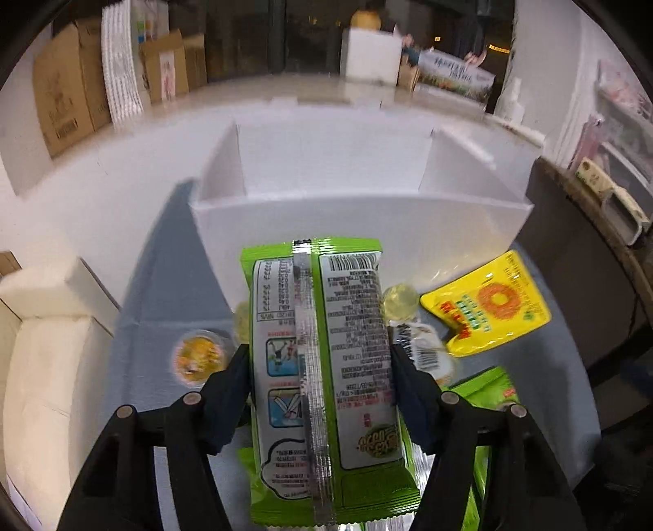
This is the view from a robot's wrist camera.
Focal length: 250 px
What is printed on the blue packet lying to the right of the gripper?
That packet is yellow, not blue, and it has an orange ring-shaped snack printed on it.
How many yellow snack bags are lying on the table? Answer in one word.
One
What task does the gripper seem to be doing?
Packing snacks into a white box
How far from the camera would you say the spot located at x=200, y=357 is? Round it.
17 centimeters.
